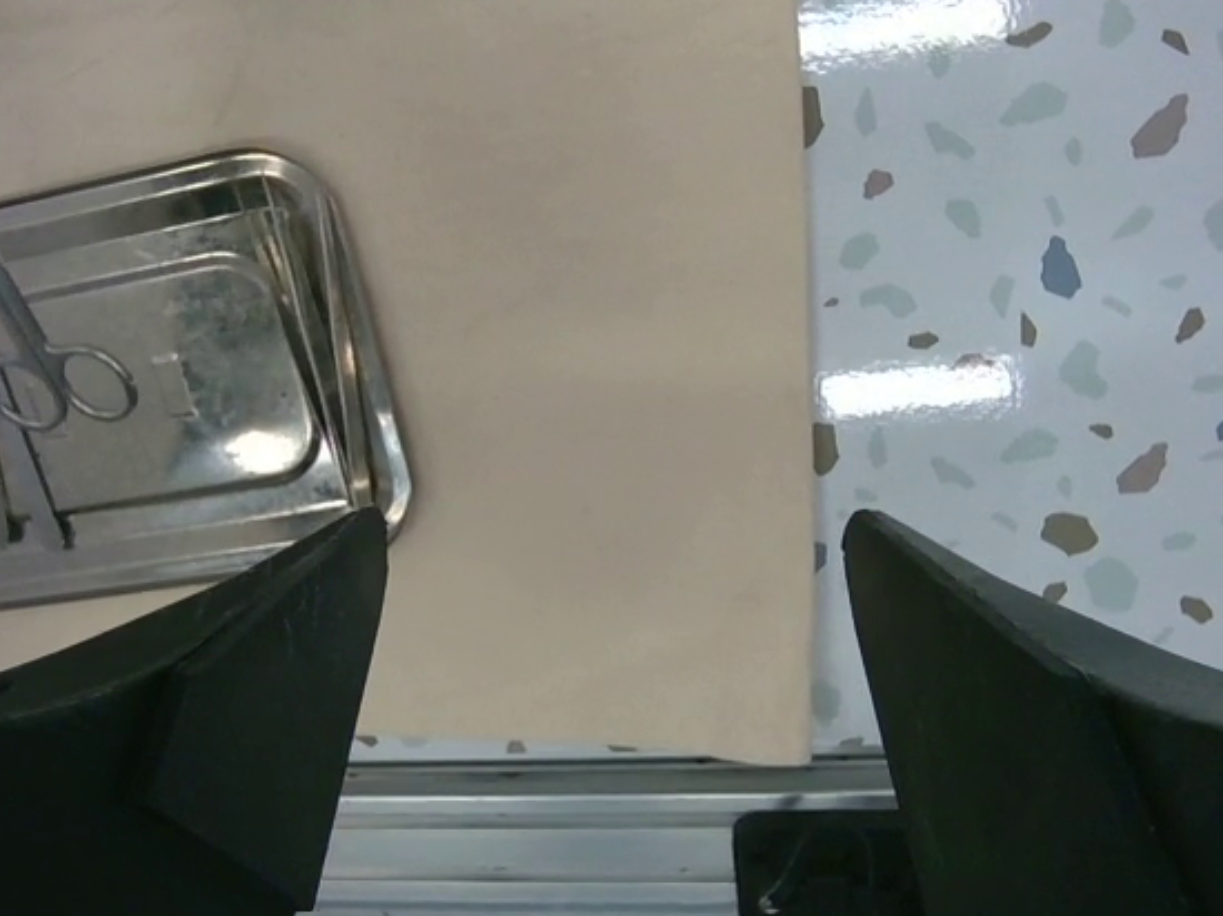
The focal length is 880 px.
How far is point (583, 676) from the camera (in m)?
0.365
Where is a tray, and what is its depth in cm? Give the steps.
Pixel: (207, 270)
Endpoints: (76, 187), (167, 584)
Span in the image = √((167 - 76)² + (584 - 187)²) = 407 px
Physical span ≈ 16.5 cm
Depth = focal length × physical span / span in the image = 880 × 16.5 / 407 = 35.7 cm
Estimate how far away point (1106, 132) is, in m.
0.288
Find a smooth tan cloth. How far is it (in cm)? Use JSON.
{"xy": [532, 78], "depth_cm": 30.3}
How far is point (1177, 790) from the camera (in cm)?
6.1
